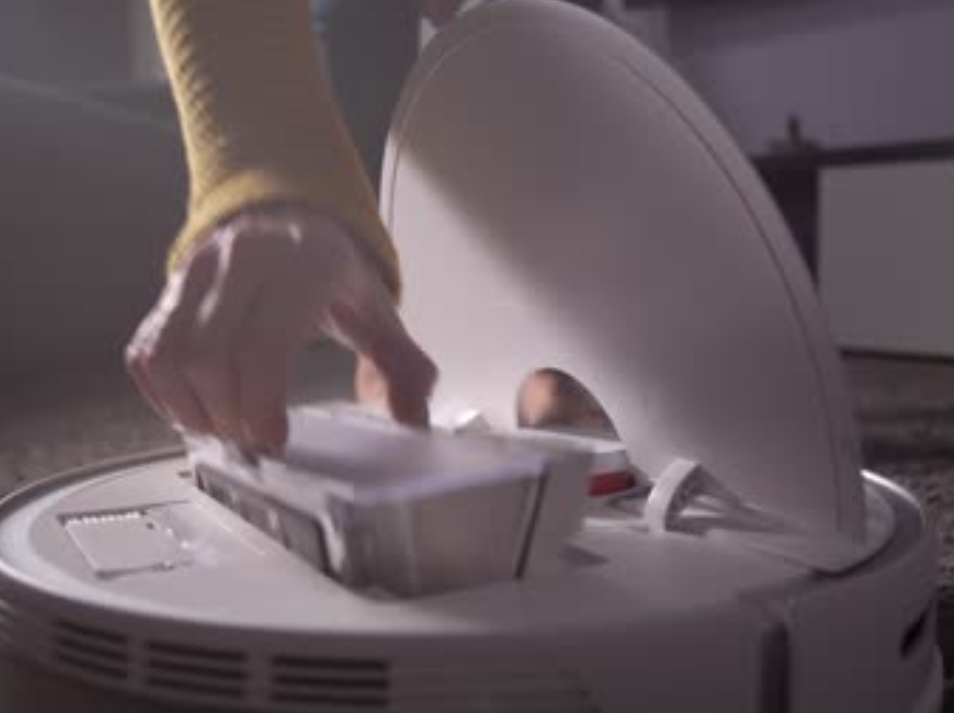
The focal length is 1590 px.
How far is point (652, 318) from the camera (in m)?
0.636
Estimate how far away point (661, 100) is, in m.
0.580
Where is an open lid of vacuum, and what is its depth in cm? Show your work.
Pixel: (615, 258)
Edge pixels: (428, 49), (859, 536)
Span in the image = √((859 − 428)² + (536 − 49)²) = 650 px
Actual span ≈ 26.1 cm
Distance = focal length × actual span ÷ span in the image = 1590 × 26.1 ÷ 650 = 63.8 cm
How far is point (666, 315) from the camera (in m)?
0.628
